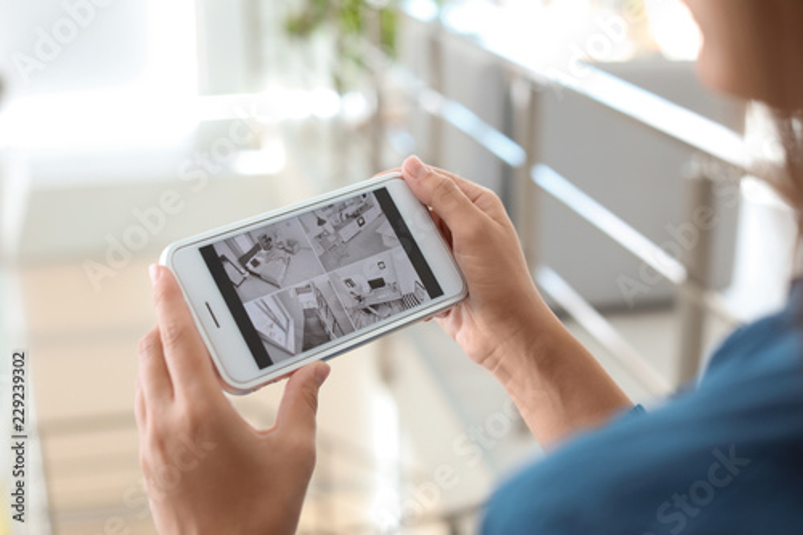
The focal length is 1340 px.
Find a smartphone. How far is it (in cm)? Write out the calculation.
Location: (315, 280)
Edge pixels: (193, 315), (444, 241)
Size in pixels = sqrt((444 - 193)**2 + (315 - 241)**2) = 262 px
Physical size ~ 13.4 cm
Distance = focal length * physical size / size in pixels = 1340 * 13.4 / 262 = 68.5 cm
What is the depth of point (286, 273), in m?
0.687
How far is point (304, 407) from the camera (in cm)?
58.7
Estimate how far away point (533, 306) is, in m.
0.672
